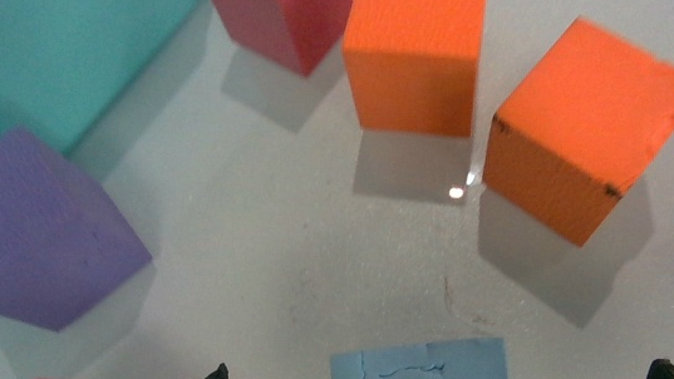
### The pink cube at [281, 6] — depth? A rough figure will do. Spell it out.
twenty-three centimetres

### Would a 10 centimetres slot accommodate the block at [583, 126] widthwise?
yes

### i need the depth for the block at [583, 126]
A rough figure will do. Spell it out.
nineteen centimetres

